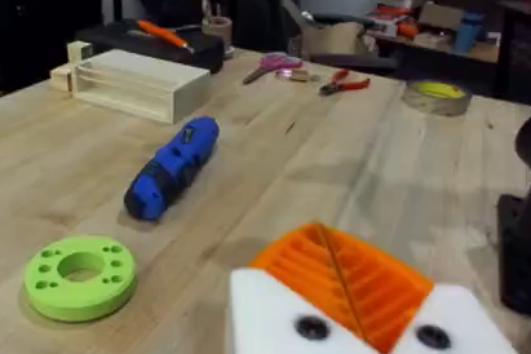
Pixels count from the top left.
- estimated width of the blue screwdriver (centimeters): 5
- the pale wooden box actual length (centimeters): 21
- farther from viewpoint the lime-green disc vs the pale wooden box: pale wooden box
